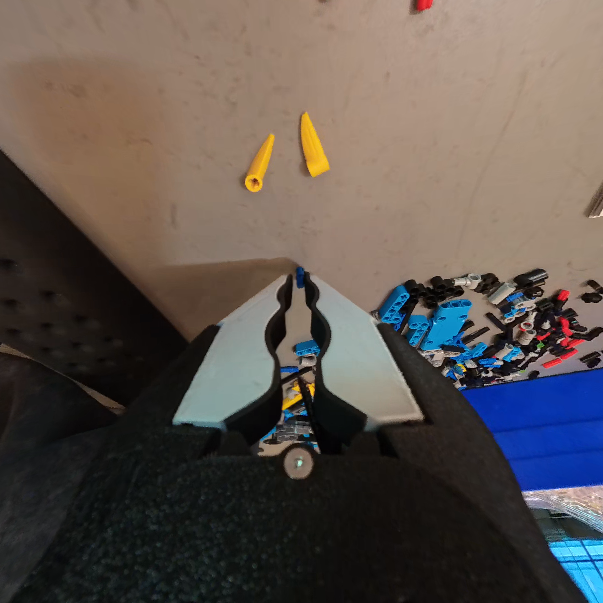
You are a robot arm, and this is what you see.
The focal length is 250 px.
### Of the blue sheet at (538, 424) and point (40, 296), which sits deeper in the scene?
the blue sheet at (538, 424)

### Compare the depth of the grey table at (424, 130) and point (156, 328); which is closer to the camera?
the grey table at (424, 130)

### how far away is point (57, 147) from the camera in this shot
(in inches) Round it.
roughly 4 in

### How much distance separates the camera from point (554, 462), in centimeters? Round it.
roughly 24 cm

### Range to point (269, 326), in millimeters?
roughly 94 mm

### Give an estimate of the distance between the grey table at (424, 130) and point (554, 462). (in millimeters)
roughly 316 mm

